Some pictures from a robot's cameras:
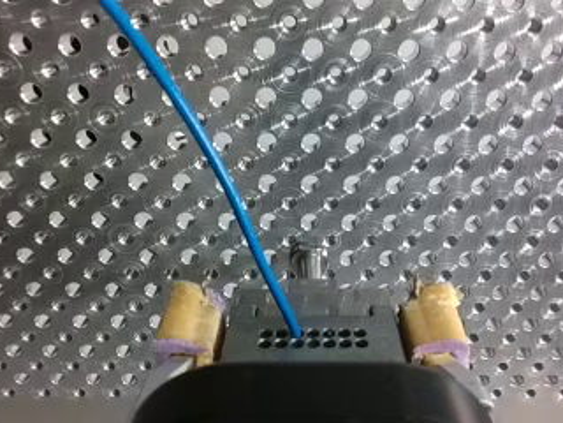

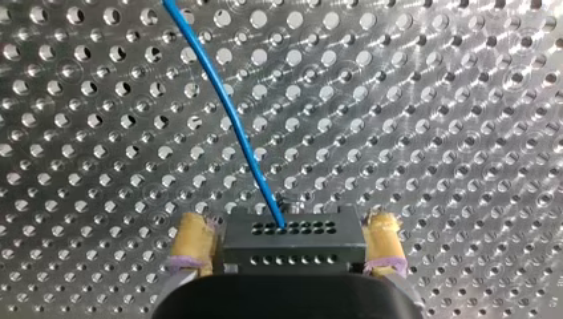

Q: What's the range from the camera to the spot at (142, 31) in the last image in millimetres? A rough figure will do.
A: 223 millimeters
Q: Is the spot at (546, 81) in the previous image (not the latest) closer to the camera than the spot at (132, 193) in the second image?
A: yes
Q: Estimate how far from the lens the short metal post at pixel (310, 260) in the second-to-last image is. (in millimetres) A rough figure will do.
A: 257 millimeters
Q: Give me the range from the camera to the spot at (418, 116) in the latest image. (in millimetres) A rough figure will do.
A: 248 millimeters
